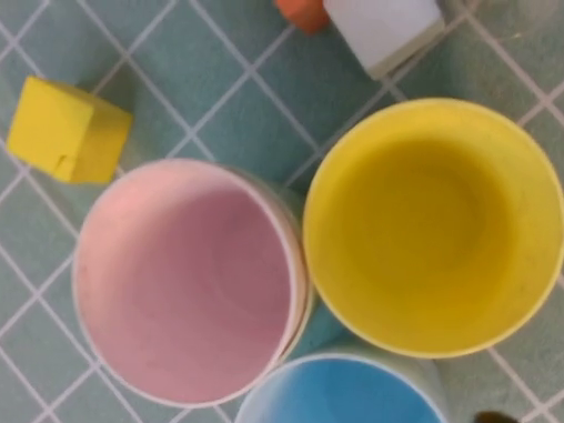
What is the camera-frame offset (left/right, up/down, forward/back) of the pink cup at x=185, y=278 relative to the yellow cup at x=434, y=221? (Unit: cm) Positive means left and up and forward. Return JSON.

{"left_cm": 10.3, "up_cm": -2.4, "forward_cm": -0.7}

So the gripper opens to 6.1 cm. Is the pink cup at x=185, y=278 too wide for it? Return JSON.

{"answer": true}

